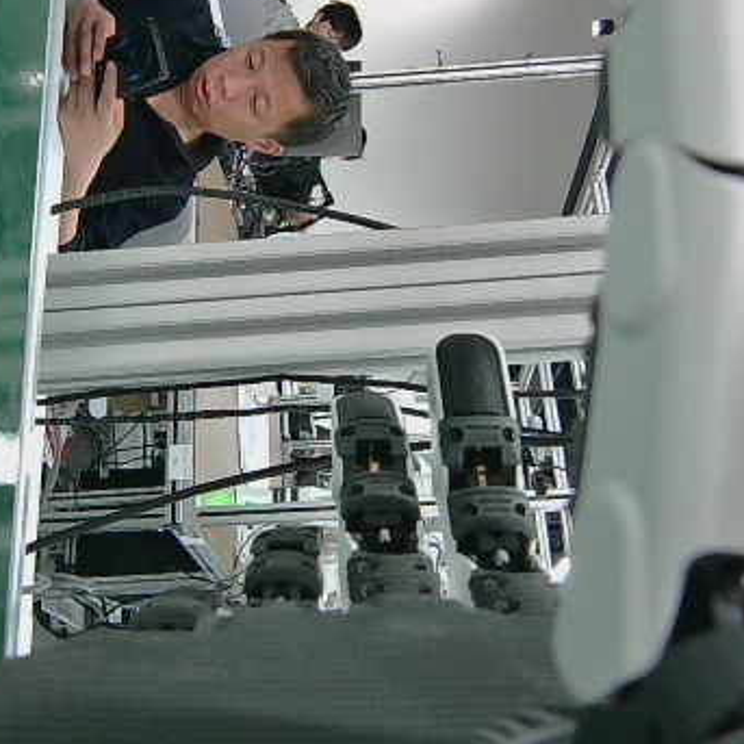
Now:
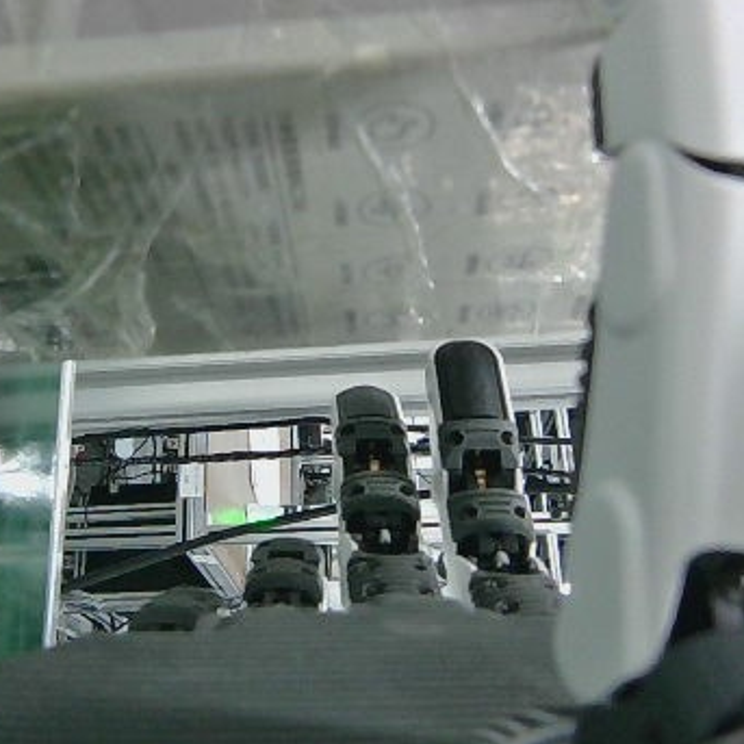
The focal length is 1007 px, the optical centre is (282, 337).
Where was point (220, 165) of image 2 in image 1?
moved
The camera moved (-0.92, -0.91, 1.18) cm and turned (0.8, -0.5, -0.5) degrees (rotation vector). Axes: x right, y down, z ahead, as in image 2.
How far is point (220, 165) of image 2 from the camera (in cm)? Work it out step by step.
Same point in image 1: it moved, so can't triangulate
Depth by eye ≈ 10.1 cm
